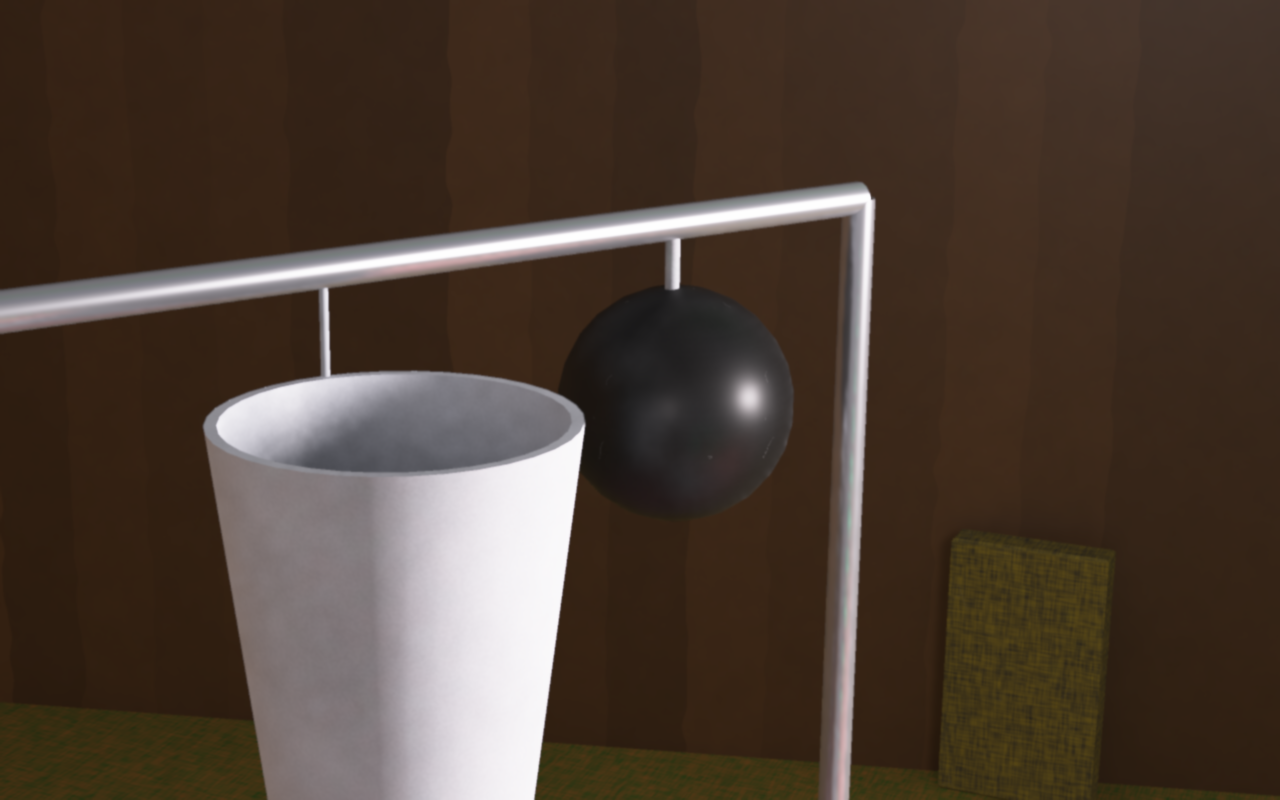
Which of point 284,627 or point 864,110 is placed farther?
point 864,110

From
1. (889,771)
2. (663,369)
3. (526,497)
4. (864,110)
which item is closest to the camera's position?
(526,497)

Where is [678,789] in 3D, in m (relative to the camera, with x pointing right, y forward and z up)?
(0.057, 3.193, -0.581)

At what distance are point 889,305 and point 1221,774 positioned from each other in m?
0.871

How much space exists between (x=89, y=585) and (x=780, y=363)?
2.954 metres

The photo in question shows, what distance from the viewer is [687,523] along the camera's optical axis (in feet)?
10.558

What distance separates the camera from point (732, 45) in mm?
3020

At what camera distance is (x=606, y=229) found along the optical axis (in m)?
0.572

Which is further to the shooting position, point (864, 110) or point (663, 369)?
point (864, 110)

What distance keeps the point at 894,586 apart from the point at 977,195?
601 mm

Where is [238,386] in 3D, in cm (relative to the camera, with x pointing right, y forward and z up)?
(-61.2, 326.2, 2.1)

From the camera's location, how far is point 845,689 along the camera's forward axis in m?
0.670

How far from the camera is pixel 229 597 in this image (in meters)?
3.358

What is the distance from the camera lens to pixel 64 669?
3.433m

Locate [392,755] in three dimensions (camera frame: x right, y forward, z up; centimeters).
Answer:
(-5.6, 48.1, -8.0)

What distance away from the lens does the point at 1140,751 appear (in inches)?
126.47

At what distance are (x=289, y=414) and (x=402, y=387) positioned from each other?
30 millimetres

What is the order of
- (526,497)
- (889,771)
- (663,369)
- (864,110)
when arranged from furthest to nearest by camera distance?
(889,771), (864,110), (663,369), (526,497)

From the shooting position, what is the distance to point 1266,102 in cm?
293.8

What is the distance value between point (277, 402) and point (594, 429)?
97 millimetres

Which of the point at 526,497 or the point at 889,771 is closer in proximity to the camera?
the point at 526,497

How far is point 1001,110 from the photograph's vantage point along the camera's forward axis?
2.991 metres

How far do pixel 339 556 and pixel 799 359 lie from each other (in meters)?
2.682
